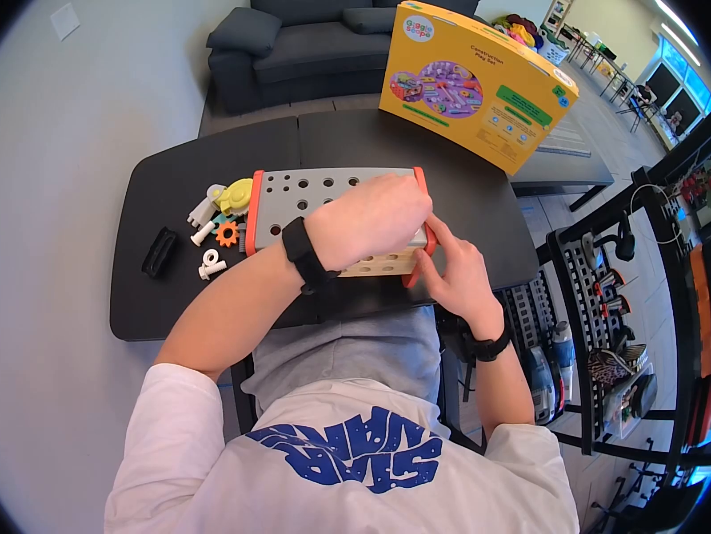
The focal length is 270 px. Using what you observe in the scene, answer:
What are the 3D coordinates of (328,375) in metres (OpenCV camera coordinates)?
(-0.047, 0.191, 0.454)

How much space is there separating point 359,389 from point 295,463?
0.193m

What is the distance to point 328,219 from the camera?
0.229 m

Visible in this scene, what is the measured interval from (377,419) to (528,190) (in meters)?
1.305

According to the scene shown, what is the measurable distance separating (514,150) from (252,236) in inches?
23.64

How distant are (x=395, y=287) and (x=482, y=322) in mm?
200

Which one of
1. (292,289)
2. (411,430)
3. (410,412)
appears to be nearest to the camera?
(292,289)

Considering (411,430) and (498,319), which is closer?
(411,430)

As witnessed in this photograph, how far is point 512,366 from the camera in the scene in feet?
1.045

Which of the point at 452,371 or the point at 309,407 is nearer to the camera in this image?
the point at 309,407

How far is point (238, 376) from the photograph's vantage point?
573 millimetres

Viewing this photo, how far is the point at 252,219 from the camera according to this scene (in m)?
0.330

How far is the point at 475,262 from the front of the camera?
320 millimetres

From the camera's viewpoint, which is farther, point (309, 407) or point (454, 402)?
point (454, 402)

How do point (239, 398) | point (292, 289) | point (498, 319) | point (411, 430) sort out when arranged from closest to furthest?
point (292, 289)
point (411, 430)
point (498, 319)
point (239, 398)

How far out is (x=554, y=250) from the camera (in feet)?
2.546

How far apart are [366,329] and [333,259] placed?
0.296 meters

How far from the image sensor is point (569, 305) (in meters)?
0.715

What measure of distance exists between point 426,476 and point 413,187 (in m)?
0.284

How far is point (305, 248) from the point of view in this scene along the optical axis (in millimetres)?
216

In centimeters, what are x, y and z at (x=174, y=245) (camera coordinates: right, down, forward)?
(-36.1, -4.5, 45.8)

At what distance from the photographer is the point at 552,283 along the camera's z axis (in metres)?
1.138

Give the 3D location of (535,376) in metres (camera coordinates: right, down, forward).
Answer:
(0.838, 0.499, 0.987)
